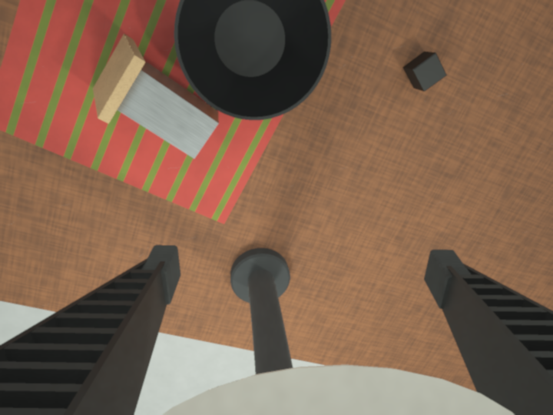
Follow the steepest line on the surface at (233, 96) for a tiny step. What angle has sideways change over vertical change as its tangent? 32°
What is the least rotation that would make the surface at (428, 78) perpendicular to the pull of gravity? 0°
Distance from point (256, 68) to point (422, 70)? 20.2 cm
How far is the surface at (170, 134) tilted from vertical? 90°
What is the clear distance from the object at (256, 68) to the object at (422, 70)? 12.0 cm
